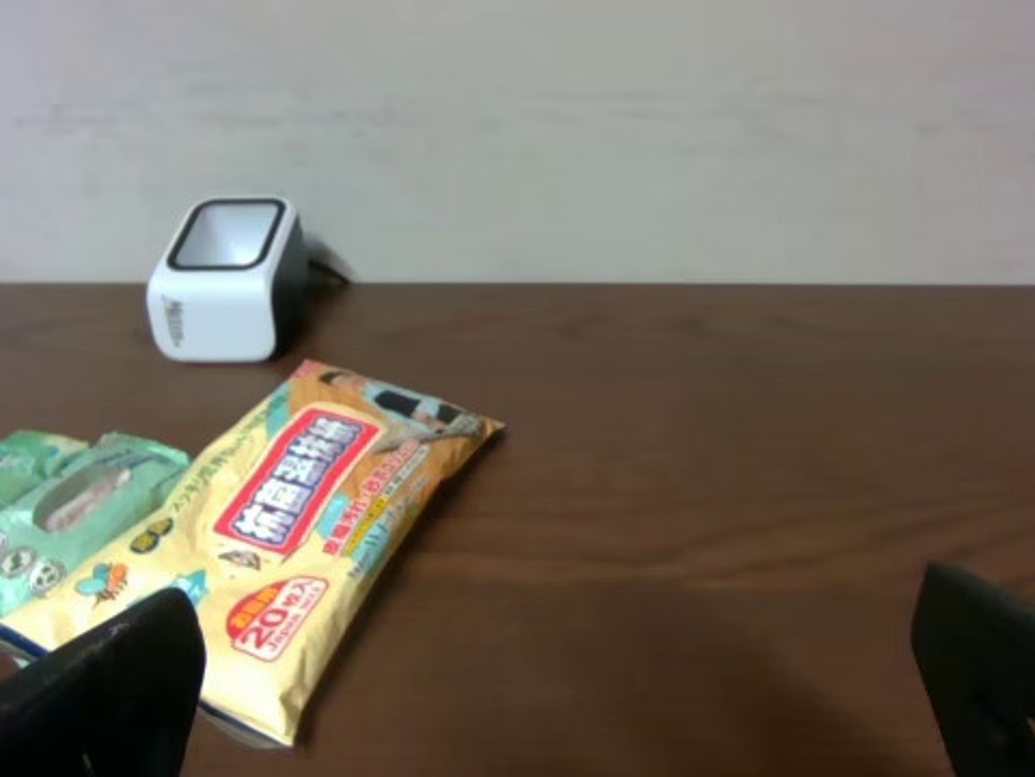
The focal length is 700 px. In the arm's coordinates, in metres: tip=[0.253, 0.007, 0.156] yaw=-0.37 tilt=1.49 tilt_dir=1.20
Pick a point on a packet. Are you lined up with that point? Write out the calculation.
Packet: at (26, 542)
Going straight down, the gripper lands: below the image
Gap right in the image ≈ -0.225 m
Gap up in the image ≈ 0.162 m
Image right, in the arm's axes = (cos(yaw), sin(yaw)) = (cos(-0.37), sin(-0.37)) = (0.932, -0.362)
Image up, in the arm's axes = (-sin(yaw), cos(yaw)) = (0.362, 0.932)
Move = gap right * image right + gap up * image up = -0.225 * (0.932, -0.362) + 0.162 * (0.362, 0.932) = (-0.151, 0.232) m
New position = tip + move = (0.253, 0.007) + (-0.151, 0.232) = (0.102, 0.239) m
Length of the move = sqrt((-0.151)^2 + 0.232^2) = 0.277 m
Lined up (within 0.02 m)? 0.277 >= 0.02, so no
